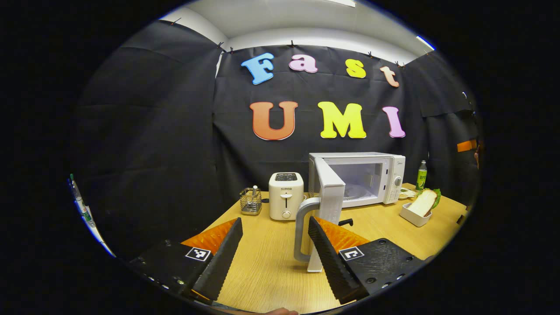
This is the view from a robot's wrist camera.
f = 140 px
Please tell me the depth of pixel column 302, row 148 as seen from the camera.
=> approx. 847 millimetres
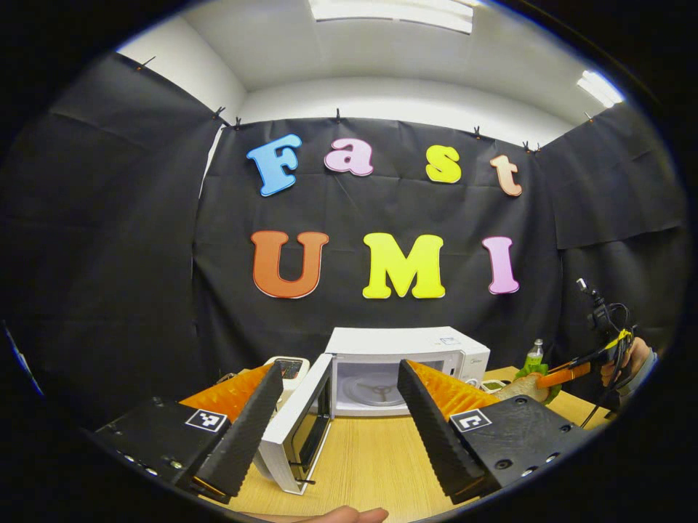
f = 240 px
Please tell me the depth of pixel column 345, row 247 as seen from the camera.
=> approx. 891 millimetres
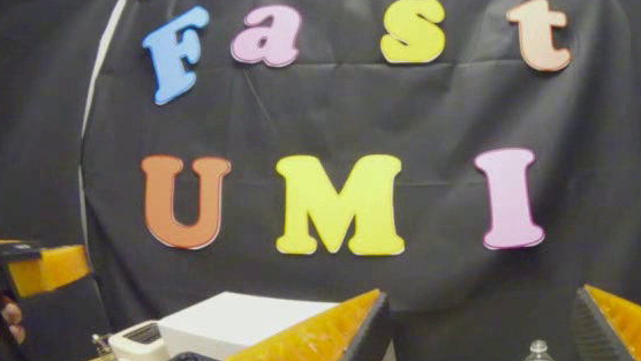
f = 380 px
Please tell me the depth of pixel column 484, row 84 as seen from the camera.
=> approx. 885 millimetres
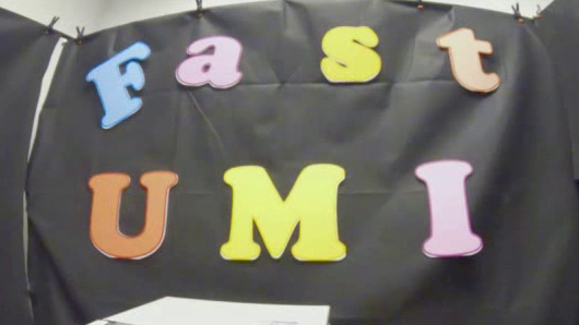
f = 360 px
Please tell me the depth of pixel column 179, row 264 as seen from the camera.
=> approx. 953 millimetres
